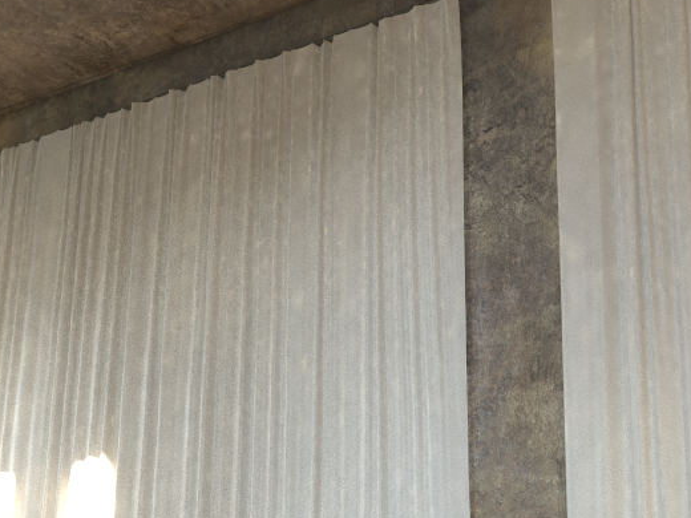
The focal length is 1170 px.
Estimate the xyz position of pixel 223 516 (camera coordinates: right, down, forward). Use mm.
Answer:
(-1206, 2529, 11363)

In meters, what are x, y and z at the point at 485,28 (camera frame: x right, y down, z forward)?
(1.40, -2.26, 12.04)

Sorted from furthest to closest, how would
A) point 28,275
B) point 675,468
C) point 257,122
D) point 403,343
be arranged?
point 28,275
point 257,122
point 403,343
point 675,468

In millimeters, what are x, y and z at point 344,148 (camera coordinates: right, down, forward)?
(1, -1109, 12247)

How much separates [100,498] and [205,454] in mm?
1415

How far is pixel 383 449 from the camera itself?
10.7 m

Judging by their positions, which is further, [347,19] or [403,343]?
[347,19]

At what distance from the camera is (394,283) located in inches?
444

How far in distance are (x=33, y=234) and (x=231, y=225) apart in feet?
10.1

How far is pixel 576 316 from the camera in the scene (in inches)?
398

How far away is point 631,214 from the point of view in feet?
33.3

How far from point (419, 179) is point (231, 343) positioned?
8.37 feet

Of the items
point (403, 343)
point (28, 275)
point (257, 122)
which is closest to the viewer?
point (403, 343)

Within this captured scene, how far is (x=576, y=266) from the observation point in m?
10.3

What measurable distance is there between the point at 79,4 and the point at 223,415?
5030 mm

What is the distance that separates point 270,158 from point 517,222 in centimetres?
305

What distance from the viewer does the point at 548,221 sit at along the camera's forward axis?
35.5ft

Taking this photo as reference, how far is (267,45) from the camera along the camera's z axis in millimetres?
13617

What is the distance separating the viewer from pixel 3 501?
42.9 feet

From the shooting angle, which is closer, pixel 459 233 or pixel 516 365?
pixel 516 365

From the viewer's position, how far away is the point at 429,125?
11729 mm

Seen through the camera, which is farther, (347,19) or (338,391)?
(347,19)

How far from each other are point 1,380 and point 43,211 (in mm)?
2106
